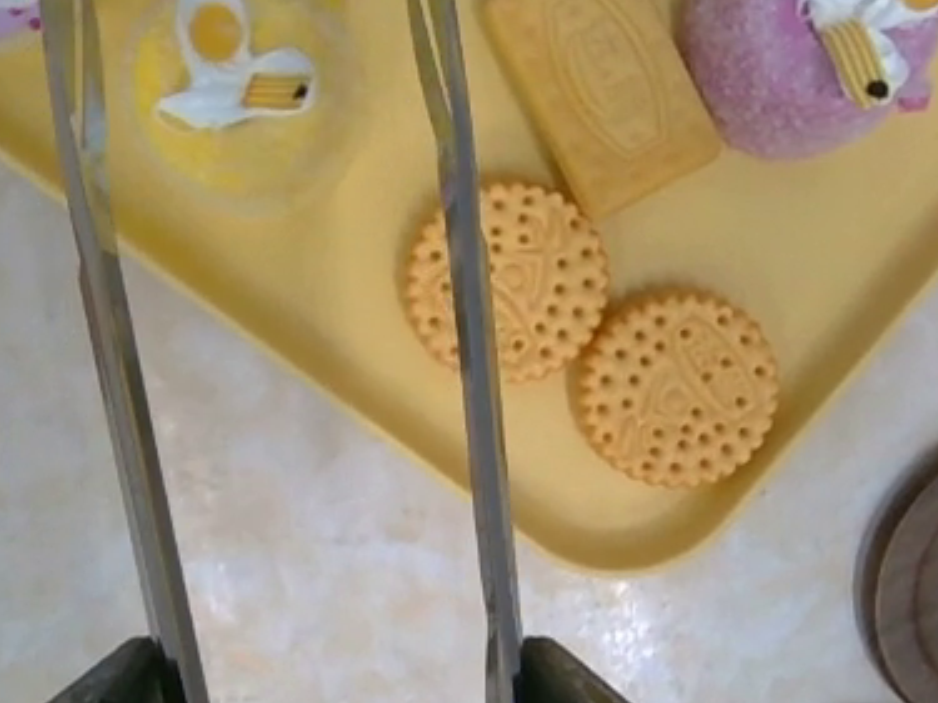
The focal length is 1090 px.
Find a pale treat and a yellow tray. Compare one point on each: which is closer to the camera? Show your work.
Pale treat: at (241, 61), depth ≈ 22.0 cm
Yellow tray: at (824, 236), depth ≈ 26.1 cm
Compare the depths: 22.0 < 26.1
Closer to the camera: pale treat
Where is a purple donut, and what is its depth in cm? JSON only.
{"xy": [786, 116], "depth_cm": 23.3}
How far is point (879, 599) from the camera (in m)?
0.281
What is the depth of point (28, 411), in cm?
27.4
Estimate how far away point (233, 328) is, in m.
0.255
